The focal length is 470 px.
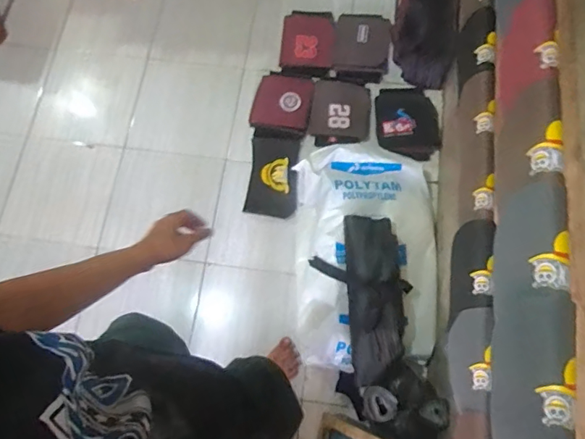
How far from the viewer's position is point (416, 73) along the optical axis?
1786 millimetres

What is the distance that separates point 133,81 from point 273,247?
1011 mm

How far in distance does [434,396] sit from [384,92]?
1.11 meters

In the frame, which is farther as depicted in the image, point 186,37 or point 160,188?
point 186,37

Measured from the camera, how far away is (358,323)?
1457 millimetres

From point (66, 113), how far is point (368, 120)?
1360 millimetres

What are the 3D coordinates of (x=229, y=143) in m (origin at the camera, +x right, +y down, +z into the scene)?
(-0.245, -0.298, 1.826)

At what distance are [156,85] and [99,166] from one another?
425 mm

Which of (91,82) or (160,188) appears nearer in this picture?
(160,188)

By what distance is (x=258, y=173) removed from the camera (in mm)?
1780

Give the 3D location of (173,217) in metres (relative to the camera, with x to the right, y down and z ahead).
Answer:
(-0.197, -0.003, 0.775)

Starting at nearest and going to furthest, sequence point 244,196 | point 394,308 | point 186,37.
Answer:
1. point 394,308
2. point 244,196
3. point 186,37

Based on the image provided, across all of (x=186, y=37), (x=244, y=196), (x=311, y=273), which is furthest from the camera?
(x=186, y=37)

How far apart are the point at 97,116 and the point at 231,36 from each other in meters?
0.70

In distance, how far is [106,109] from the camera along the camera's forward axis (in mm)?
2091

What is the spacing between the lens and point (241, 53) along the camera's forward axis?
192.6 cm

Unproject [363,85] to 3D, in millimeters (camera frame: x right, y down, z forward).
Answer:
(276, -522, 1828)

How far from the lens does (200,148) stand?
1.84 meters

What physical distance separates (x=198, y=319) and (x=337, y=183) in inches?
26.86

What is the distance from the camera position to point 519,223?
79.2 centimetres

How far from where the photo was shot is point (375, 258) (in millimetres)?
1442

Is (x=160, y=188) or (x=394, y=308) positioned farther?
(x=160, y=188)

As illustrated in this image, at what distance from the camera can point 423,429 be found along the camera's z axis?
4.055 ft
